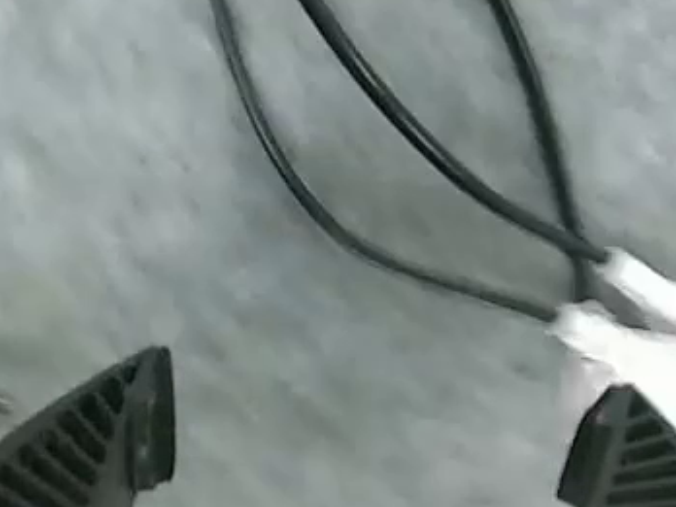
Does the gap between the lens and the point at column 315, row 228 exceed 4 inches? Yes
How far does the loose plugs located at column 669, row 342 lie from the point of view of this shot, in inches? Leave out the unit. 9.7
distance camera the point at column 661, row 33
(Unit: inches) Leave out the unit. 9.6
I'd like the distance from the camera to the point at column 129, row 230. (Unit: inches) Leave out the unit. 7.9
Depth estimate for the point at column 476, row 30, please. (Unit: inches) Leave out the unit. 8.9
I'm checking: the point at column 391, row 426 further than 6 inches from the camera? Yes
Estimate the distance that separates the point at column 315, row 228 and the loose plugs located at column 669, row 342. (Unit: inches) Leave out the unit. 4.0
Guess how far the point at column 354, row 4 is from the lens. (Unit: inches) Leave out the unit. 8.5
